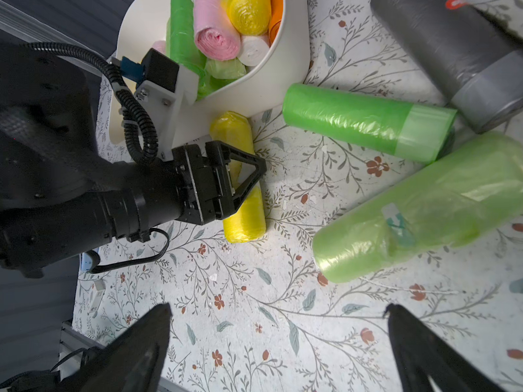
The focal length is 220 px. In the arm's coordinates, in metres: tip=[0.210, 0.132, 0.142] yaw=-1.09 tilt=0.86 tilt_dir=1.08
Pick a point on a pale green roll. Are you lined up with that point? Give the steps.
Pale green roll: pixel (428, 206)
Where the gripper would land, going straight down: (348, 284)
Gap right in the image ≈ 0.059 m
Gap up in the image ≈ 0.052 m
Image right, in the arm's axes = (cos(yaw), sin(yaw)) = (cos(-1.09), sin(-1.09)) = (0.462, -0.887)
Image up, in the arm's axes = (-sin(yaw), cos(yaw)) = (0.887, 0.462)
Move = gap right × image right + gap up × image up = 0.059 × (0.462, -0.887) + 0.052 × (0.887, 0.462) = (0.073, -0.028) m
Target = tip + move = (0.210, 0.132) + (0.073, -0.028) = (0.283, 0.104) m
Distance to move = √(0.073² + (-0.028)²) = 0.078 m
Lined up (within 0.02 m)? 0.078 ≥ 0.02, so no
